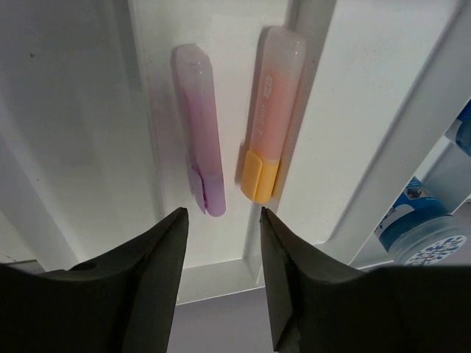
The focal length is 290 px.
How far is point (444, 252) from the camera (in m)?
0.259
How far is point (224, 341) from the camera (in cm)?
27.4
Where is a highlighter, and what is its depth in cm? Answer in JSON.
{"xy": [285, 47], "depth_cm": 14.1}
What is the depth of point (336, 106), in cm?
19.4
